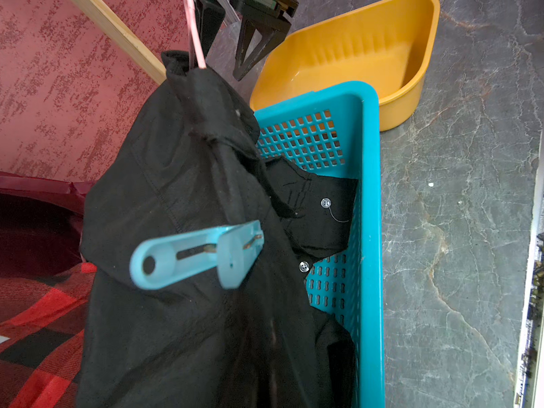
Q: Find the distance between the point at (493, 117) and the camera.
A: 25.4 cm.
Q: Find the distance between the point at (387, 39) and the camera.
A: 34.1 cm.
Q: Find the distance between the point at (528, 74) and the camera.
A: 25.4 cm.
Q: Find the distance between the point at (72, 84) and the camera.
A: 46.4 cm.
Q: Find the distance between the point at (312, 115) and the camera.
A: 26.0 cm.
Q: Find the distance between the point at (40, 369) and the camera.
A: 21.0 cm.
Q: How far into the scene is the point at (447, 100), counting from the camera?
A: 28.4 cm.
